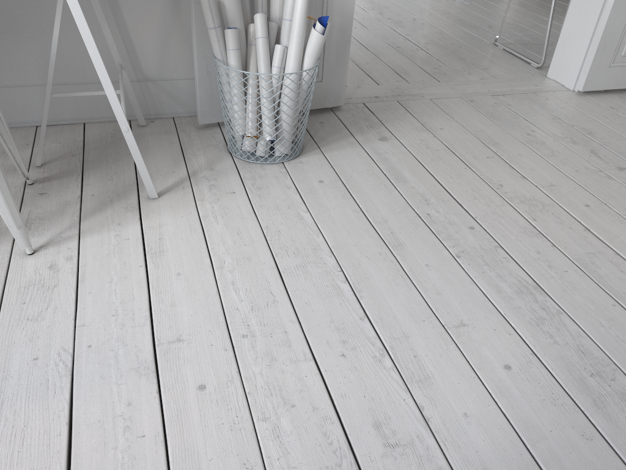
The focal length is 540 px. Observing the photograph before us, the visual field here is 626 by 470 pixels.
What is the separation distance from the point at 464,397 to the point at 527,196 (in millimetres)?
982

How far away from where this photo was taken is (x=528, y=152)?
87.5 inches

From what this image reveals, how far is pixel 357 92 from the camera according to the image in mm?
2626

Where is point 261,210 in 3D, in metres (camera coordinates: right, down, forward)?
(-0.17, -0.07, 1.74)

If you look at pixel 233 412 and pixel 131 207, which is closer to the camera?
pixel 233 412

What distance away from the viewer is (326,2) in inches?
83.8

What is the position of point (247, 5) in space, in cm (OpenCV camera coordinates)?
(-23, -80, 191)

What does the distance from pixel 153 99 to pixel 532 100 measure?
1.83 m

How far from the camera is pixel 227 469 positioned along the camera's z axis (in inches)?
40.0

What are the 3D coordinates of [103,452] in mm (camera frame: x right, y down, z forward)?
(-397, 415, 1027)

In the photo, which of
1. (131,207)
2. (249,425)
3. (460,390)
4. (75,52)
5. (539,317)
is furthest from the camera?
(75,52)

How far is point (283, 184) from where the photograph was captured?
6.17ft

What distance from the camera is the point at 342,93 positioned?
2.39 m

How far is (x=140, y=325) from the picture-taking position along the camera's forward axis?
4.25ft

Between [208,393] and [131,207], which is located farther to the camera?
[131,207]

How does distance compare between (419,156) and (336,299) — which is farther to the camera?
(419,156)

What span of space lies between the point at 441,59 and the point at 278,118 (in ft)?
5.23

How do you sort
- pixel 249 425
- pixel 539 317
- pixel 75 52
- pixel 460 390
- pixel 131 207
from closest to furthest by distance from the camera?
pixel 249 425
pixel 460 390
pixel 539 317
pixel 131 207
pixel 75 52

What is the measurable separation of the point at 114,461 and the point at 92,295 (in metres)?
0.48

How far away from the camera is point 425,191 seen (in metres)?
1.90

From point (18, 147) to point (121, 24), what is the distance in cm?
59

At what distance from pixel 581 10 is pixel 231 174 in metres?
2.06

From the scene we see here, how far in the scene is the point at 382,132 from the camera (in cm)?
229
